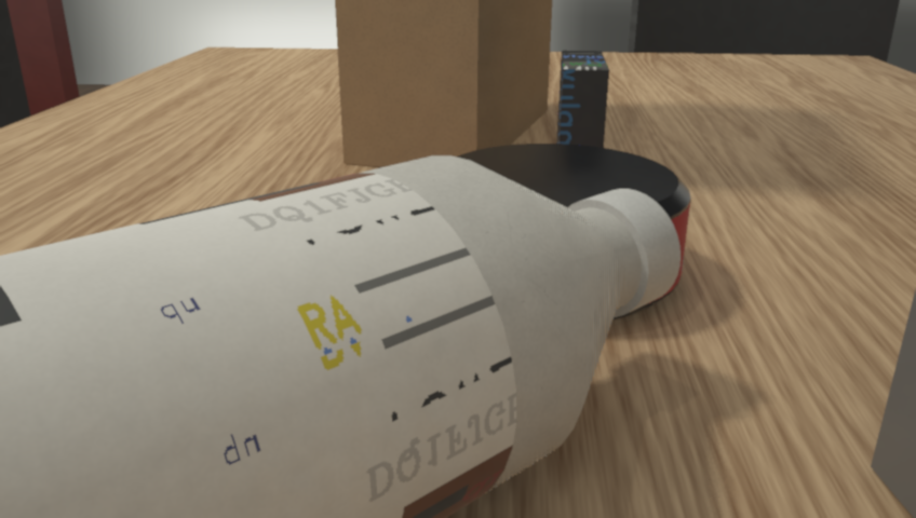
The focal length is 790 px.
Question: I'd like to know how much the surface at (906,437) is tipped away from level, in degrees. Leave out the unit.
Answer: 90

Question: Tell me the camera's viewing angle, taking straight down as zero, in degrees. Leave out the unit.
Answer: 67

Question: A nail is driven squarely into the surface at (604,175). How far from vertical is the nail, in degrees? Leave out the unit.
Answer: 0

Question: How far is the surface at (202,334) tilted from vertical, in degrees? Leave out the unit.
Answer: 53

